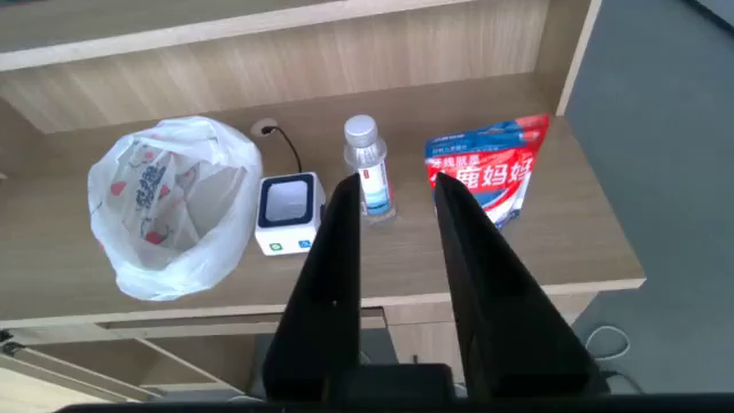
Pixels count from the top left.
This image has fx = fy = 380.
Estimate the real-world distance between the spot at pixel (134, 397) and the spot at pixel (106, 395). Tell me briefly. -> Just about 3.1 in.
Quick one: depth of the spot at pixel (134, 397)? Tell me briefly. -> 41.7 in, roughly.
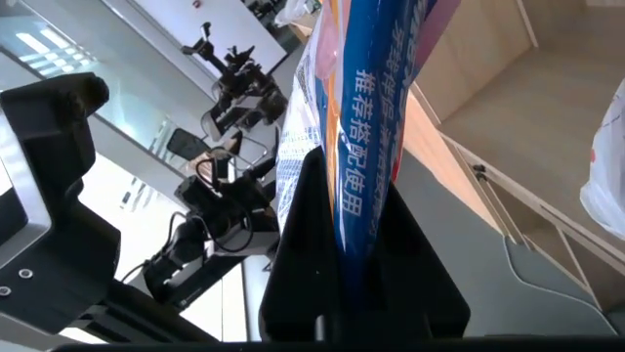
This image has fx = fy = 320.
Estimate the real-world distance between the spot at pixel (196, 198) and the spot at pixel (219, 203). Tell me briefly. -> Just about 1.7 in.
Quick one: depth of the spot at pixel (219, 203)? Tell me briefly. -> 24.3 in, roughly.
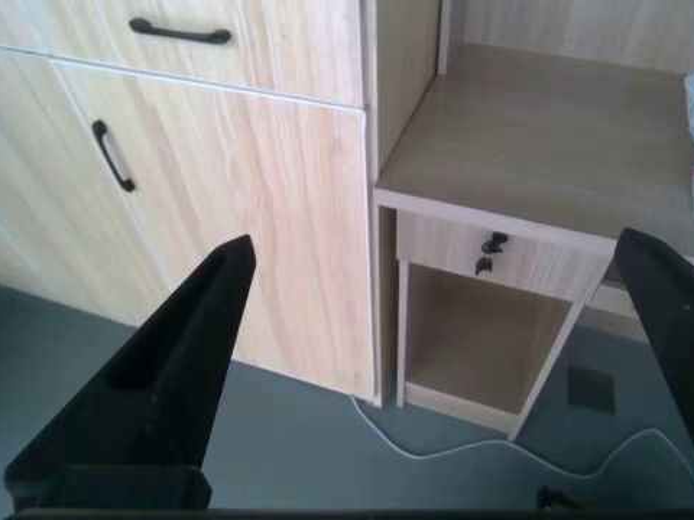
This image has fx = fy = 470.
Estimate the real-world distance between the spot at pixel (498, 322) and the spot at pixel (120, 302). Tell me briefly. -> Just about 32.6 in.
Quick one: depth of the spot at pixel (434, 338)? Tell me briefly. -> 40.6 in, roughly.
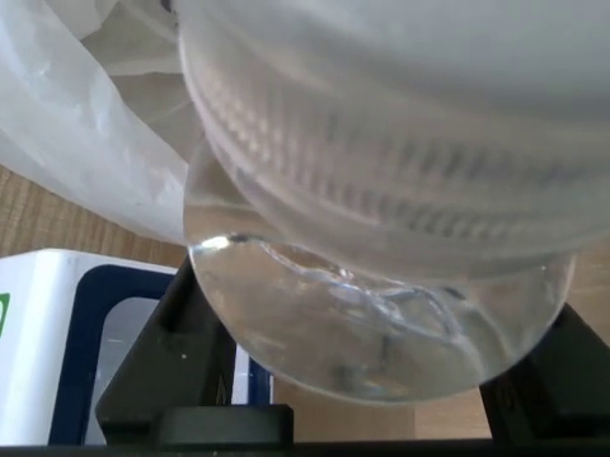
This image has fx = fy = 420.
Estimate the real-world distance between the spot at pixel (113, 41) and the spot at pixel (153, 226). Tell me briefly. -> Just about 5.4 in.
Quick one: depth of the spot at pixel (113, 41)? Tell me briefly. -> 9.9 in, roughly.
